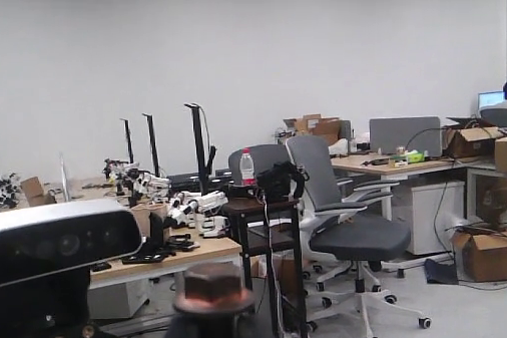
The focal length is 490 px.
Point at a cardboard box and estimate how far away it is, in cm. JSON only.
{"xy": [463, 142], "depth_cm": 343.3}
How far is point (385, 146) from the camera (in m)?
4.000
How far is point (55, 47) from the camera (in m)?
4.327
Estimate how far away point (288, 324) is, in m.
2.685
